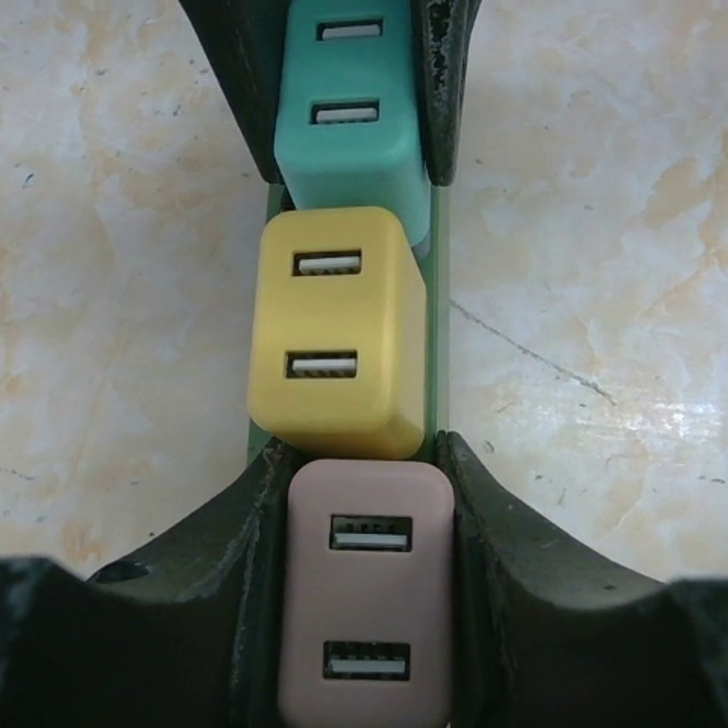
1. If the gripper moves 0.01 m in the direction it points, is it still short of the teal plug seen at [348, 140], or not? Yes or no?
yes
2. Distance from the end of the fingers to the yellow plug seen at [338, 317], please.
The distance from the fingertips to the yellow plug seen at [338, 317] is 0.05 m.
